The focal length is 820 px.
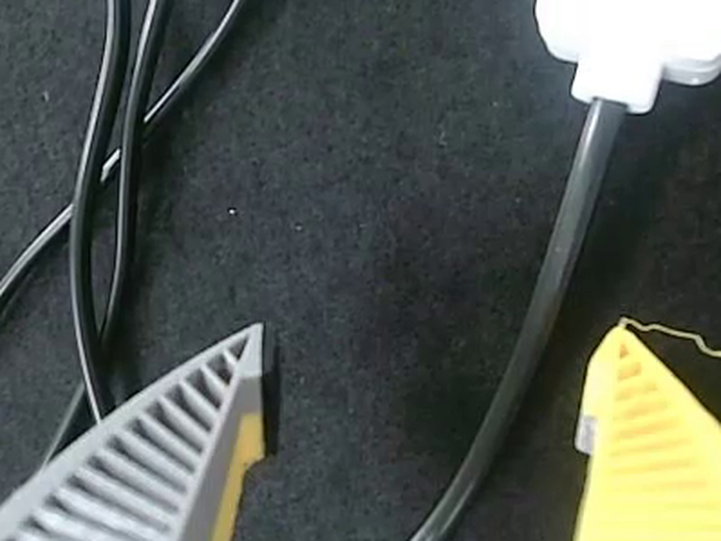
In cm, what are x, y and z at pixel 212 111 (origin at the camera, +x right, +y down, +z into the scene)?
(-3.0, -3.2, 16.2)

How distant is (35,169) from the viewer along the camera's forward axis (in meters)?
0.17

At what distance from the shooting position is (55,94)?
0.570ft

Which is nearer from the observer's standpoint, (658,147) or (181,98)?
(658,147)

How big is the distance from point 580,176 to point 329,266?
47mm

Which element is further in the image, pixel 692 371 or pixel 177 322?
pixel 177 322

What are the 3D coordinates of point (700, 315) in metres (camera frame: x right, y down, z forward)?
(0.053, 0.007, 0.134)

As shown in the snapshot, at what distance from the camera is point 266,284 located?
15.5 cm

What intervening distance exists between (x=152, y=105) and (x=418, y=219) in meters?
0.06

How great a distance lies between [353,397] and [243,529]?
3.2 cm

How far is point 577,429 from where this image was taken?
13.8cm

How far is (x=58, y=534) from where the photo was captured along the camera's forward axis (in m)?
0.08

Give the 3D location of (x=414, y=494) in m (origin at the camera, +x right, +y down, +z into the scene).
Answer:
(0.009, 0.038, 0.145)

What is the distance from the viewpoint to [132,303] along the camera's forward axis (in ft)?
0.54

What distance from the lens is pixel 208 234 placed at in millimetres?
160

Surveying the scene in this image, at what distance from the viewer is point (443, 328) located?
0.476 ft

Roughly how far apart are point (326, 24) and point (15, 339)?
92mm

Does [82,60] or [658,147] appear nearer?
[658,147]

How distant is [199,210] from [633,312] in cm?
8.2

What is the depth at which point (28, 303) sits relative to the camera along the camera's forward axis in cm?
17.2
